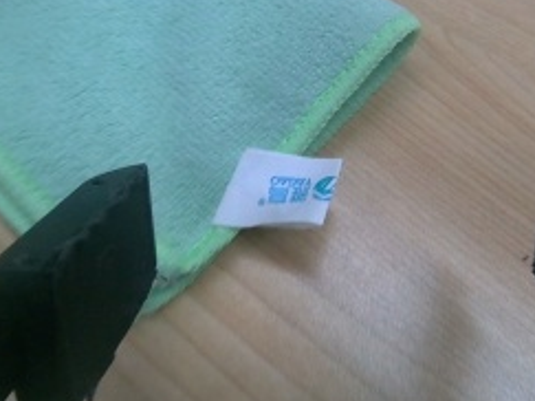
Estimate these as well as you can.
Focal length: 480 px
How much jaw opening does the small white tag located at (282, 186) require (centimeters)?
1.9
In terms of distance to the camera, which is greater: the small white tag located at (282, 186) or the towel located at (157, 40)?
towel
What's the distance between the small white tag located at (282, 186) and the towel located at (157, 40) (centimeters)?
6.6
